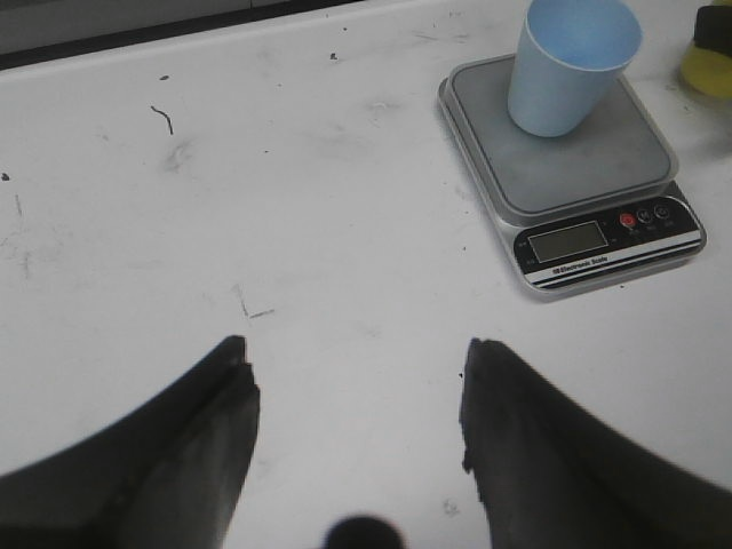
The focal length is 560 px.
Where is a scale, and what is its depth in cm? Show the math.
Location: (590, 212)
Edge pixels: (485, 202), (654, 126)
Span in the image = √((654 − 485)² + (202 − 126)²) = 185 px
True span ≈ 14.5 cm
Depth = focal length × true span / span in the image = 560 × 14.5 / 185 = 43.9 cm
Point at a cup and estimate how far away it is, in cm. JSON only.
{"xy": [578, 45], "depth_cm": 40.0}
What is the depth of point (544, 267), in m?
0.393
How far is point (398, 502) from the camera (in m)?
0.341
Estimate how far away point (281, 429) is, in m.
0.358
